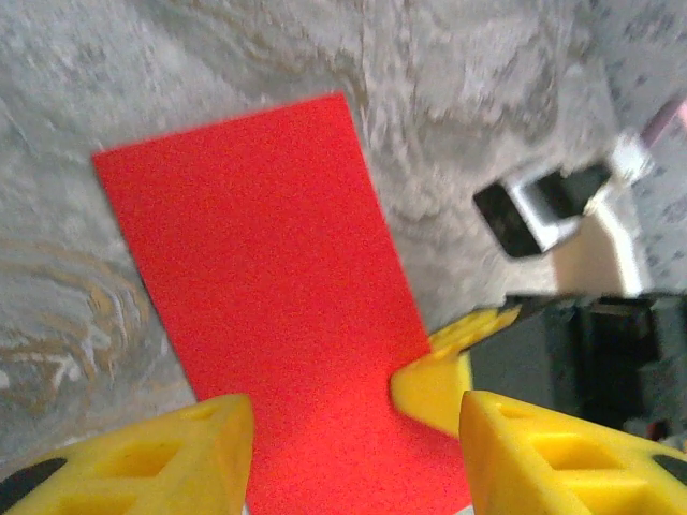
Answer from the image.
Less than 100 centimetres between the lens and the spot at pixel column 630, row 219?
Yes.
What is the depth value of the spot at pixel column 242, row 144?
About 17.0 centimetres.
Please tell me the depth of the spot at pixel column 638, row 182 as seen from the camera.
Its depth is about 54.9 centimetres.
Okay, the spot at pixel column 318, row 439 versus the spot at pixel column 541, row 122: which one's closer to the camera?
The nearer one is the spot at pixel column 318, row 439.
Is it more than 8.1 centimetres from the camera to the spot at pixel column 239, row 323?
Yes.
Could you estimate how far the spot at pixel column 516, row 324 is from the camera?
About 16.5 centimetres from the camera.
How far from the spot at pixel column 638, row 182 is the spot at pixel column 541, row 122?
Roughly 29.1 centimetres.
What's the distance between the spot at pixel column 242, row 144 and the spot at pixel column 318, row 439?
About 12.7 centimetres, straight-line.
